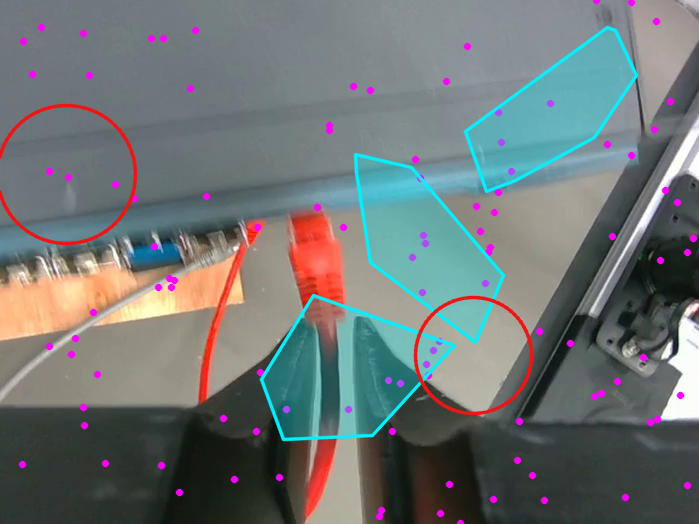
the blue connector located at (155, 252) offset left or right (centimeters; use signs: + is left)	+4.1
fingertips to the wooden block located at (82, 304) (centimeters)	29.1
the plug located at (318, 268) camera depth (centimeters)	12.5
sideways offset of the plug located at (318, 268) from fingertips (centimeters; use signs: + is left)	+0.4
